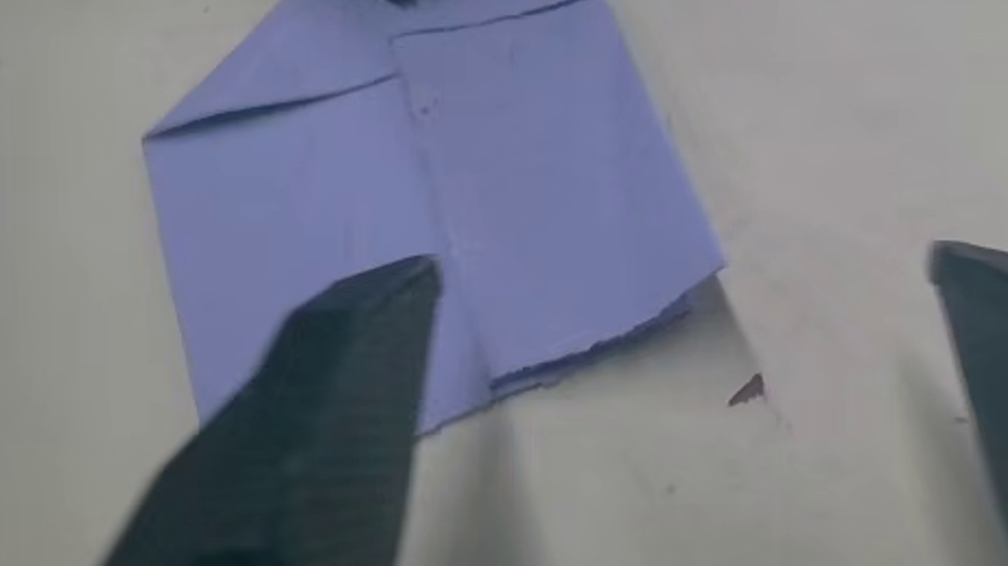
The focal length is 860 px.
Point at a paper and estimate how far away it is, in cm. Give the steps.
Position in the image: (475, 125)
Edge pixels: (172, 290), (638, 79)
Span in the image = √((638 − 172)² + (290 − 79)²) = 512 px
Actual span ≈ 8.6 cm
Distance from the camera = focal length × actual span ÷ span in the image = 860 × 8.6 ÷ 512 = 14.4 cm
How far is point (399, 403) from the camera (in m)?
0.088
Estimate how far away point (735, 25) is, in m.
0.172
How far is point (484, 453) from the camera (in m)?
0.121
